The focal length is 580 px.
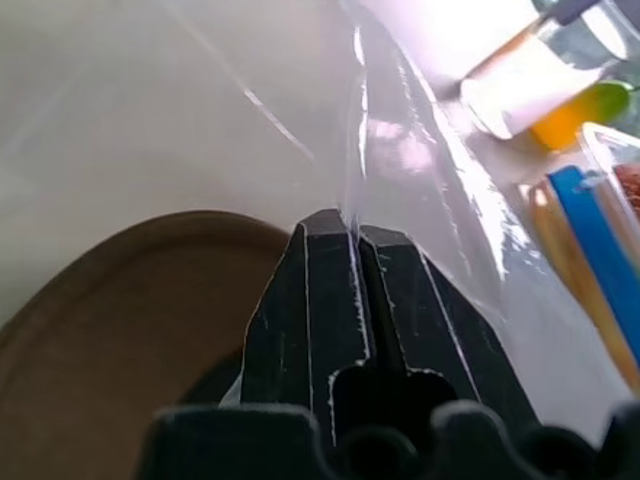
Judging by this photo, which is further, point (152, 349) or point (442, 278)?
point (152, 349)

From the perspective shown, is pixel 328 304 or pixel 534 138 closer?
pixel 328 304

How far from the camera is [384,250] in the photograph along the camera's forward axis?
0.085 m

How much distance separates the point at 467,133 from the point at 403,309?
1.201ft

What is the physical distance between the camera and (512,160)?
16.81 inches

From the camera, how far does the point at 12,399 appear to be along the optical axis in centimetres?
14.2

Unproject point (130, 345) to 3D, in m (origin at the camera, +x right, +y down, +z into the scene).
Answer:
(-0.056, 0.031, 0.169)

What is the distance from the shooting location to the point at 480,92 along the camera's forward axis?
40.7cm

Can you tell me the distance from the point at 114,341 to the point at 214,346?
3.5cm

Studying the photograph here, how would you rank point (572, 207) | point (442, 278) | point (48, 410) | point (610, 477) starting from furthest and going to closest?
1. point (572, 207)
2. point (48, 410)
3. point (442, 278)
4. point (610, 477)

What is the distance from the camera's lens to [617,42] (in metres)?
0.350

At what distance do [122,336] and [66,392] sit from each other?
0.90 inches

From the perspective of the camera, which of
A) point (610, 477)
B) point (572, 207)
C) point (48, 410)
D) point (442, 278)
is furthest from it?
point (572, 207)

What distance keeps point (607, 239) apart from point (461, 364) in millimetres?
303

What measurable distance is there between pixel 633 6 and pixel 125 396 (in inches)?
13.59

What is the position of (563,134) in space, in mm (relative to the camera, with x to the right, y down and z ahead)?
(187, -81, 439)

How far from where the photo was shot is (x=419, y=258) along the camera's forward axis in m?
0.082

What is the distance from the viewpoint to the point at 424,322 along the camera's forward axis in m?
0.071

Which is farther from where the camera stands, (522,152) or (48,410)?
(522,152)

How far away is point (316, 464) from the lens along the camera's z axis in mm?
56

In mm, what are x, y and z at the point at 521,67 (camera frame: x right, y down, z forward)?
(133, -114, 375)

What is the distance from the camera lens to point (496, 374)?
0.066 m

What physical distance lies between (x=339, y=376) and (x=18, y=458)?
0.110 meters
